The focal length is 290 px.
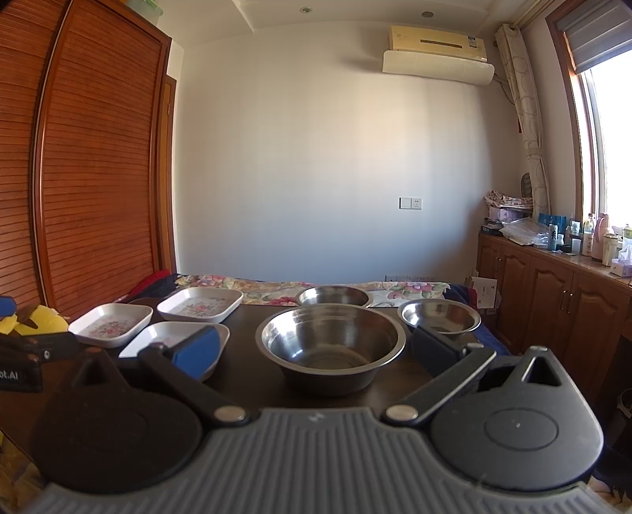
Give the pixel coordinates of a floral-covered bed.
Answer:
(276, 286)

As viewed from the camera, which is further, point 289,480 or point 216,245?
point 216,245

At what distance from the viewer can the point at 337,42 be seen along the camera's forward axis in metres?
1.867

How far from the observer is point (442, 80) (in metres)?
1.838

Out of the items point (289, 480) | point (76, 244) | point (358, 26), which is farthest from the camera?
point (358, 26)

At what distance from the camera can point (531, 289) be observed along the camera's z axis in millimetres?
1311

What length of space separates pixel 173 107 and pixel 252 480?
2.729 metres

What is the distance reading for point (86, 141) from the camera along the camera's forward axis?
0.769 meters

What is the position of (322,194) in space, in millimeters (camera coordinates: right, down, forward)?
(37, -484, 2123)

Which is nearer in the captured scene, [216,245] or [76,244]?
[76,244]

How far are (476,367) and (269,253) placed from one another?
221.7 centimetres

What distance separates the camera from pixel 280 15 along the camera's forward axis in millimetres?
1735

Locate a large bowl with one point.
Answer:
[330, 344]

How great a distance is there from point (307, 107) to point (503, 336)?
2.124 meters

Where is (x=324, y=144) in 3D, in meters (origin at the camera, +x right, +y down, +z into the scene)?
(0.048, -0.853, 2.051)

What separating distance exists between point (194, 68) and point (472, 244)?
108.92 inches

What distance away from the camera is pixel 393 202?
2080 millimetres

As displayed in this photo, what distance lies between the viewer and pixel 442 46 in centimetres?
161.6

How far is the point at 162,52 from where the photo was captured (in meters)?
1.077
